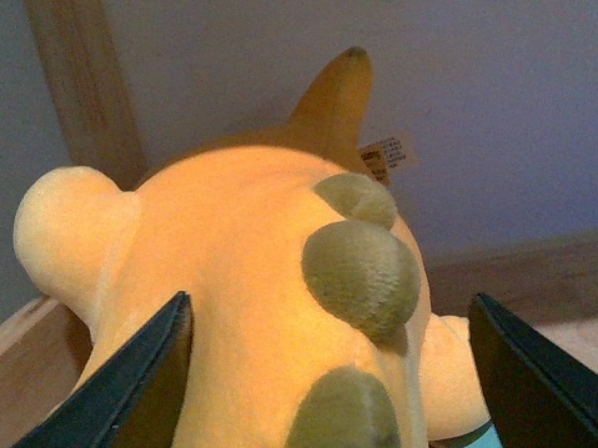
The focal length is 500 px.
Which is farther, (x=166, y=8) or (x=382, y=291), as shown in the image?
(x=166, y=8)

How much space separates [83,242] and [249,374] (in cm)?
10.9

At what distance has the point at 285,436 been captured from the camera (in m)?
0.08

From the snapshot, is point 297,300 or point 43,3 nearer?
point 297,300

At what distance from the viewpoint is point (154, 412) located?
0.266ft

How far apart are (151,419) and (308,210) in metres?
0.05

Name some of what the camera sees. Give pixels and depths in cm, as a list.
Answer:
- pointed ear (337,96): 29.8 cm

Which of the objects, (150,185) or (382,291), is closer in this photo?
(382,291)

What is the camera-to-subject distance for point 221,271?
104 mm

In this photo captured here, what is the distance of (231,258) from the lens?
10.5 centimetres

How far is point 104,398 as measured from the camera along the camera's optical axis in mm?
72

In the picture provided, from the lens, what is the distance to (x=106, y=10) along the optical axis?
31.9 centimetres

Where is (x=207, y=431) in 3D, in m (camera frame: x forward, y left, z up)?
(0.084, 0.015, -0.035)

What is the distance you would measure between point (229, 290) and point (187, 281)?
0.02 metres

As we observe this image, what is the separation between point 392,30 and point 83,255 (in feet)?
0.81

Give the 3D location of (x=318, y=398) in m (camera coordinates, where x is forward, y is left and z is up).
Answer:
(0.081, -0.003, -0.028)

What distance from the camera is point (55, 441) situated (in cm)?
6.4

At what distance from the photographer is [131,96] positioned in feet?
1.12
